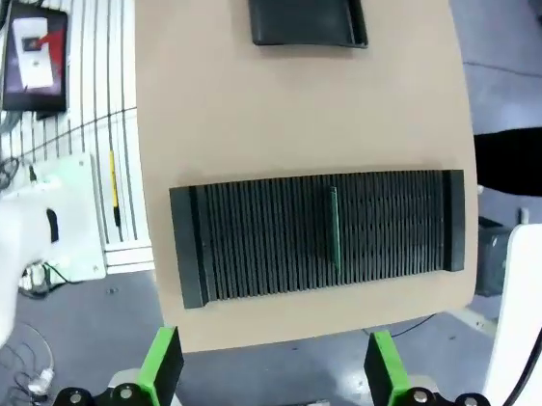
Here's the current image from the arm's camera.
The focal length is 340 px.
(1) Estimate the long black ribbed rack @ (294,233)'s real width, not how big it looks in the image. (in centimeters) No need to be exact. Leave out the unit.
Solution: 18
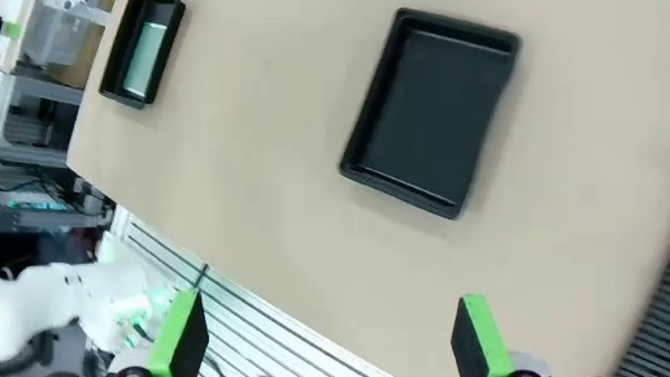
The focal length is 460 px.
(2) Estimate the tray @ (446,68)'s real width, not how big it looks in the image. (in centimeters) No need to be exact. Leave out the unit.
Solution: 13
